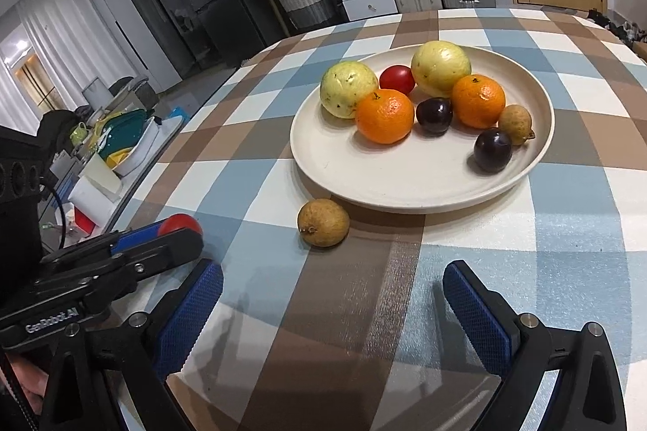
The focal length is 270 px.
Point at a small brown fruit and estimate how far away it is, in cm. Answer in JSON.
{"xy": [323, 222], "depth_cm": 14.5}
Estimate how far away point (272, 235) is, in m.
0.18
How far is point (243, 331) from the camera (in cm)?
14.1
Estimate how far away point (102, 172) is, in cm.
52.0
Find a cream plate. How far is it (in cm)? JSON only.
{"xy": [409, 187], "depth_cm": 16.6}
